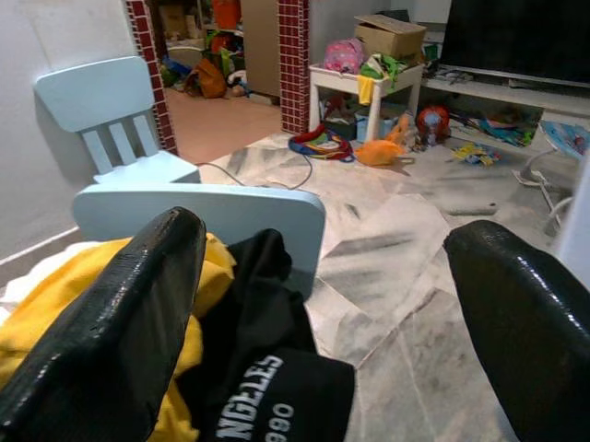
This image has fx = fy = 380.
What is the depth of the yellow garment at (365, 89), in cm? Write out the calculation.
Physical size ≈ 12.5 cm
Endpoints: (365, 76), (365, 104)
Size in the image = 104 - 76 = 28 px
Distance from the camera = focal length * physical size / size in the image = 380 * 12.5 / 28 = 169.6 cm
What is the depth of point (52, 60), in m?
1.143
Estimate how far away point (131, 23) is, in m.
1.263
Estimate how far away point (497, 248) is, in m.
0.081
